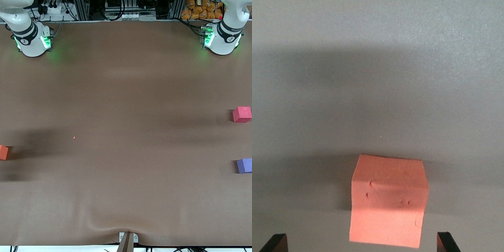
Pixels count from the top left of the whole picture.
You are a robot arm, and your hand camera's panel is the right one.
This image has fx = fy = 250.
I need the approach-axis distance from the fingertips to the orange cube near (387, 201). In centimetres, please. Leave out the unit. 5.3
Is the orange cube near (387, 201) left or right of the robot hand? right
